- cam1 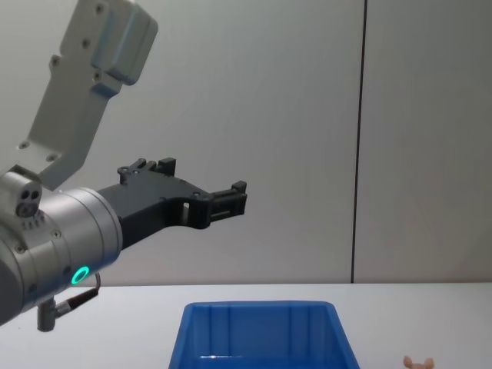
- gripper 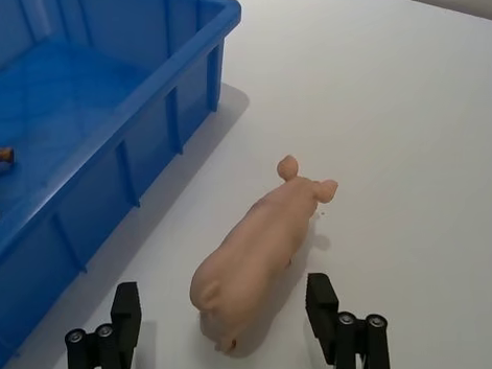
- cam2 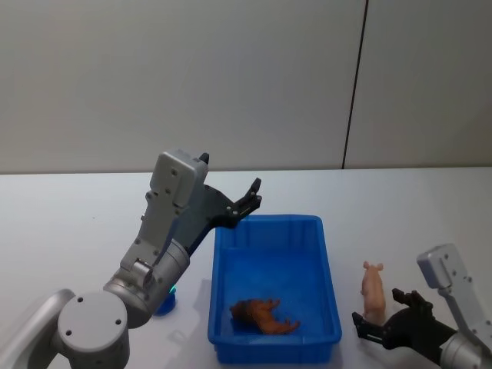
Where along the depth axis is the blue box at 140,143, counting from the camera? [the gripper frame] roughly 20 centimeters
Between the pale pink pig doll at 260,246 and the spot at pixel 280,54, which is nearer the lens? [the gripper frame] the pale pink pig doll at 260,246
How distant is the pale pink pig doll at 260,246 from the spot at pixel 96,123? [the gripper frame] roughly 16 centimeters
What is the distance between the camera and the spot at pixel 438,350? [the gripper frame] roughly 20 centimeters
